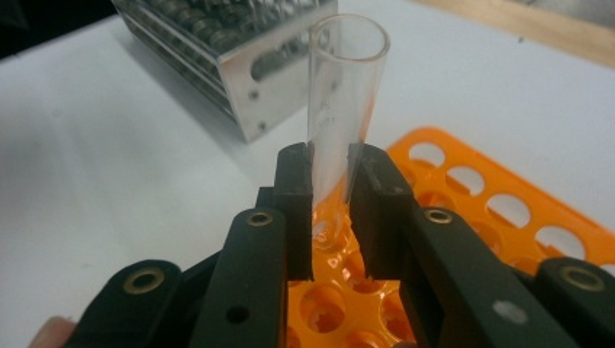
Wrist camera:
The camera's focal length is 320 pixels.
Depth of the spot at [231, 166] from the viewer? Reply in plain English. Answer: From where the picture was taken, the spot at [231, 166] is about 0.236 m away.
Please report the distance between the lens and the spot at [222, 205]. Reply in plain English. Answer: The distance from the camera to the spot at [222, 205] is 0.216 m.
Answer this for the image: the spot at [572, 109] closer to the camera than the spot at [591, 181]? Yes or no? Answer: no
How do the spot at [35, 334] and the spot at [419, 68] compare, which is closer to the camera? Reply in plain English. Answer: Looking at the spot at [35, 334] and the spot at [419, 68], the camera sits closer to the spot at [35, 334].
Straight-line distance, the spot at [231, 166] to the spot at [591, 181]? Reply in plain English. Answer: The spot at [591, 181] lies at a distance from the spot at [231, 166] of about 0.238 m.
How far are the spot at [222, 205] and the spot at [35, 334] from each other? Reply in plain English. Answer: The distance of the spot at [222, 205] from the spot at [35, 334] is about 0.124 m.
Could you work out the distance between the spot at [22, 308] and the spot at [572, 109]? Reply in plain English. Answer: Between the spot at [22, 308] and the spot at [572, 109], the distance is 0.391 m.
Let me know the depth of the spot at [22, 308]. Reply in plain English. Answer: The depth of the spot at [22, 308] is 0.187 m.
